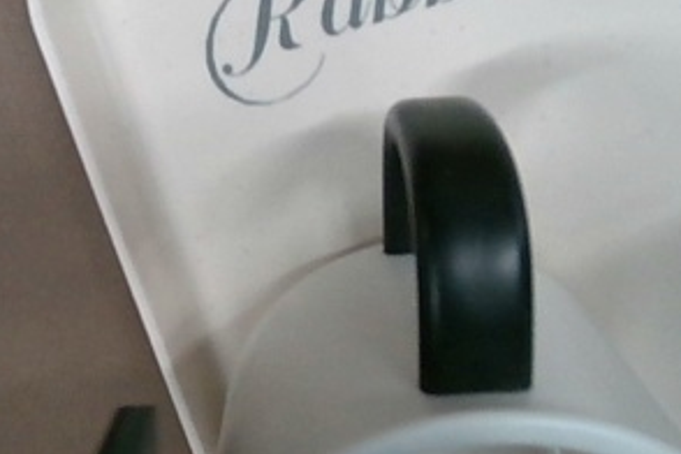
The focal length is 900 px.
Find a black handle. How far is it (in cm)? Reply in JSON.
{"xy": [452, 195], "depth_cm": 12.3}
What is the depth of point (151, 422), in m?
0.168
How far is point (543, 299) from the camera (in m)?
0.179
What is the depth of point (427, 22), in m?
0.186
